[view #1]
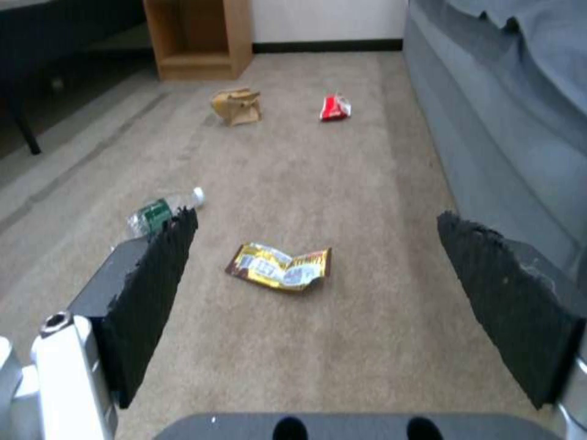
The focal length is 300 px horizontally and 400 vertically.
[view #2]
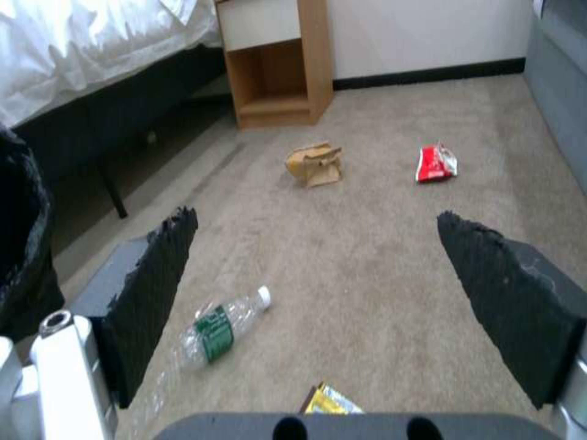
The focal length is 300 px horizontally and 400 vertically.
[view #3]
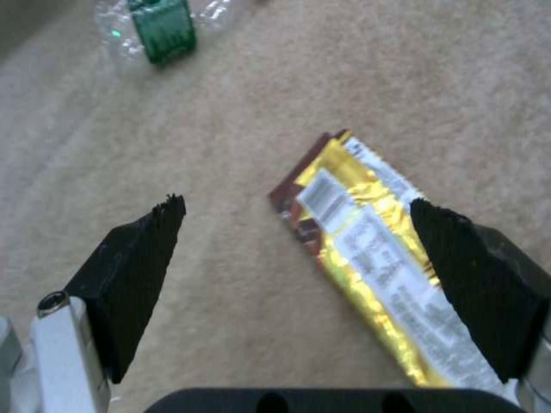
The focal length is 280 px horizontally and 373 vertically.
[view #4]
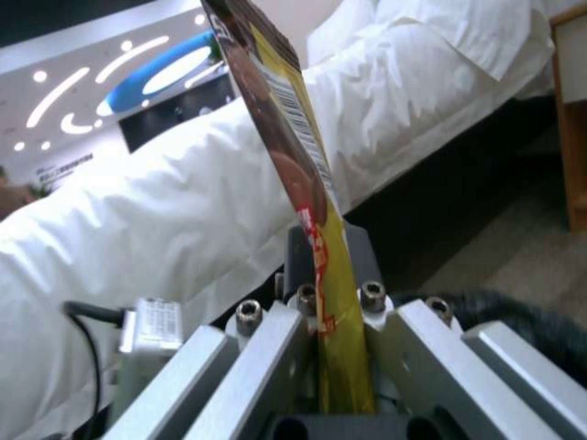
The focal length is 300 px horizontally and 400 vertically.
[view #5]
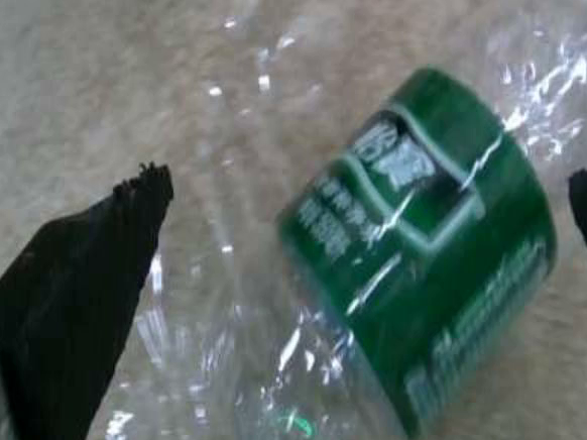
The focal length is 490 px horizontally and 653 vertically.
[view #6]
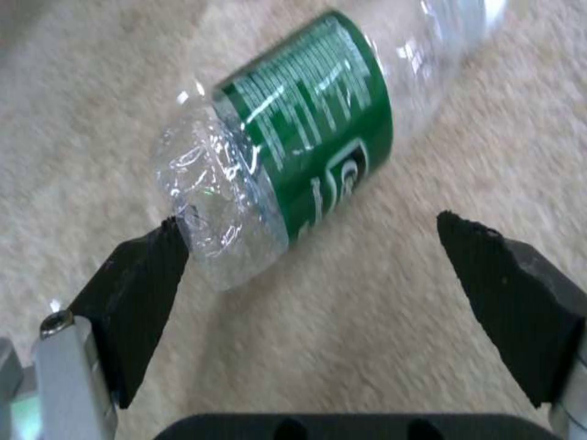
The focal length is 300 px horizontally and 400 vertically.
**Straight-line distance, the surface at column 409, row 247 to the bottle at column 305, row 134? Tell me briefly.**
I get 70mm.

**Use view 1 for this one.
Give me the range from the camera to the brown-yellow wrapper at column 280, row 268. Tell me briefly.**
I'd say 573mm.

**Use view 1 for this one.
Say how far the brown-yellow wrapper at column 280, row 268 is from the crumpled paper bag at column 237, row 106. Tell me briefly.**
642mm

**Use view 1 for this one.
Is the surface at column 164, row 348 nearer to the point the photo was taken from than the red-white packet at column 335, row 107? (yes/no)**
Yes.

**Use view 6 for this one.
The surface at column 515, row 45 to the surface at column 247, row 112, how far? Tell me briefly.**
Around 174mm.

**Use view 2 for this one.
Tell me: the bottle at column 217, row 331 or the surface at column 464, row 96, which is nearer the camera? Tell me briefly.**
It's the bottle at column 217, row 331.

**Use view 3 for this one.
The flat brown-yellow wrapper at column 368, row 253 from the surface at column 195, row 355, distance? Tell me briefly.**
It's about 121mm.

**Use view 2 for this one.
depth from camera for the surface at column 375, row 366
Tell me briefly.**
Roughly 490mm.

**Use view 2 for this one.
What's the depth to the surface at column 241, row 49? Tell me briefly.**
1436mm from the camera.

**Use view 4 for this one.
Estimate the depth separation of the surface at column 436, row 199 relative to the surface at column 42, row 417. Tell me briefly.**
Close to 339mm.

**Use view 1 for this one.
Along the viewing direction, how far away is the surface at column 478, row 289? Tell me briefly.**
101mm.

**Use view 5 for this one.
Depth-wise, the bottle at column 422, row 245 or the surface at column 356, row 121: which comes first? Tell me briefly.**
The bottle at column 422, row 245, I think.

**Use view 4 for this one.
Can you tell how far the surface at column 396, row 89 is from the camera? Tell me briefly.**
Roughly 639mm.

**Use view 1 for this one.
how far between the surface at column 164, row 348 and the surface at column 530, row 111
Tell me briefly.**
581mm

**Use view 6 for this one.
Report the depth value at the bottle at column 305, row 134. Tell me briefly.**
Its depth is about 113mm.

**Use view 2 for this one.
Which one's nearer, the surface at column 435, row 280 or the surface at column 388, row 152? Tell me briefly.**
The surface at column 435, row 280 is closer.

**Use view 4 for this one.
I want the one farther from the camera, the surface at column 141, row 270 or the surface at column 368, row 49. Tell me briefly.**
I think the surface at column 368, row 49.

